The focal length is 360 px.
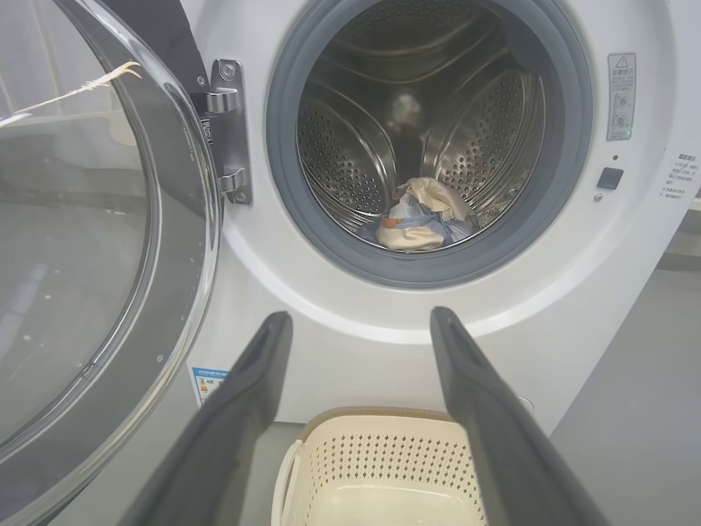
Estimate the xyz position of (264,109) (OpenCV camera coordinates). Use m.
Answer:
(-0.076, -0.137, 0.320)

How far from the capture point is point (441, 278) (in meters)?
0.42

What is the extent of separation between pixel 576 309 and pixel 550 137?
0.668 ft

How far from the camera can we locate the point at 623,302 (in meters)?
0.40

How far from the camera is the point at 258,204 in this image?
1.221ft

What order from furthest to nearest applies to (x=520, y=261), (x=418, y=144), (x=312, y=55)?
(x=418, y=144)
(x=520, y=261)
(x=312, y=55)

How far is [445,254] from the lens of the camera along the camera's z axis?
0.44 m

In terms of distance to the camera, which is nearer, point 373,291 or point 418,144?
point 373,291

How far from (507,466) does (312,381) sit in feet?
1.51

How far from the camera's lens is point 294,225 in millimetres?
387

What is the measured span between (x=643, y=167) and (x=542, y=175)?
0.09m

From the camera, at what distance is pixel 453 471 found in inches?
18.67

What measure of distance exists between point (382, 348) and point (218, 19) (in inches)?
14.96

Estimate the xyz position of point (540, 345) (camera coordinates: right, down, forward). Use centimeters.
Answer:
(24.1, 10.5, 43.9)

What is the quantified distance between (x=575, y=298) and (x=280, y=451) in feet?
1.48

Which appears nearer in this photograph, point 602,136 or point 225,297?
point 602,136

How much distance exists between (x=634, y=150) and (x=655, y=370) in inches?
24.72

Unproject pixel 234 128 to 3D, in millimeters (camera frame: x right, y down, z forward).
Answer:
(-103, -120, 321)

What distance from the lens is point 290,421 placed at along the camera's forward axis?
55.2 centimetres

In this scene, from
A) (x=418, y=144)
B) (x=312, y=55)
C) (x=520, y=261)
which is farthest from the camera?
(x=418, y=144)

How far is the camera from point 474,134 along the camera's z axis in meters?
0.61

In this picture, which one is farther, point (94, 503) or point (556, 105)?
point (94, 503)

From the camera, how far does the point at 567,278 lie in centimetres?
39.6
